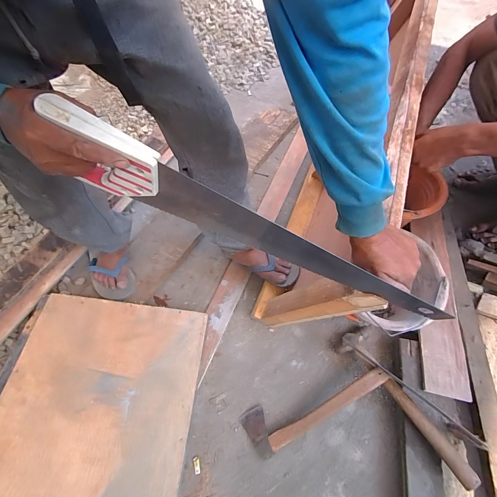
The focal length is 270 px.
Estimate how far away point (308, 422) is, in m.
0.607
